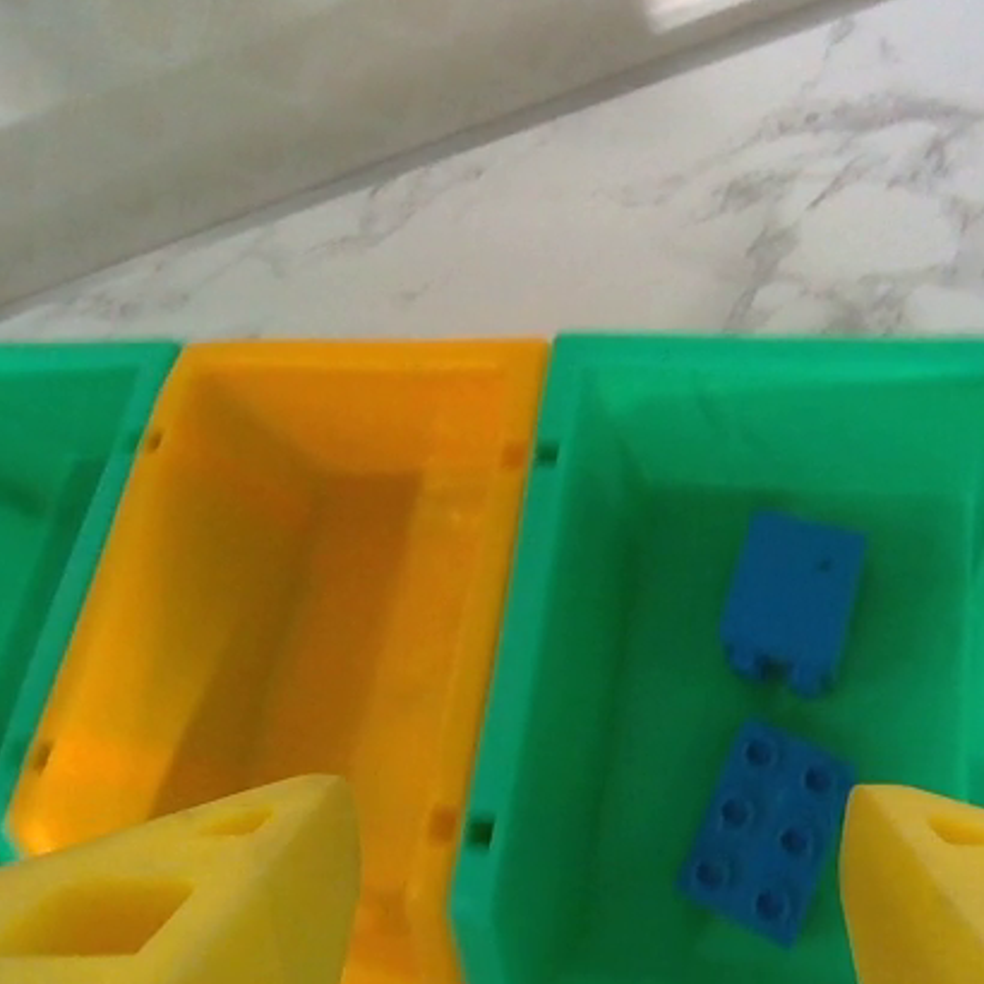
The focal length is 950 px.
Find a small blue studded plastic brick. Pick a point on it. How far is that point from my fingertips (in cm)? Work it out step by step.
Where the fingertips would meet: pixel (600, 830), depth: about 9.3 cm
Small blue studded plastic brick: pixel (769, 836), depth: about 23.9 cm
Ahead = object depth - fingertip depth = 23.9 - 9.3 = 14.6 cm
Right of the fingertips: about 4.4 cm
Down from the fingertips: about 5.8 cm
Straight-line distance = sqrt(ahead^2 + right^2 + down^2) = sqrt(14.6^2 + 4.4^2 + 5.8^2) = 16.3 cm
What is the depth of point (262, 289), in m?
0.395
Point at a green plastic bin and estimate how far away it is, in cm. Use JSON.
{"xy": [918, 445], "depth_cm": 25.1}
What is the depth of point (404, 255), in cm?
38.1
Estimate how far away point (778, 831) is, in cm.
23.8
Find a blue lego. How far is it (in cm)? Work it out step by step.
Position in the image: (800, 567)
Edges: (729, 588), (848, 618)
Size in the image = sqrt((848 - 729)^2 + (618 - 588)^2) = 123 px
Real size: about 3.2 cm
Distance = focal length * real size / size in the image = 950 * 3.2 / 123 = 24.7 cm
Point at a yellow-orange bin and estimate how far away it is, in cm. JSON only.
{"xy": [298, 591], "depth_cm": 32.7}
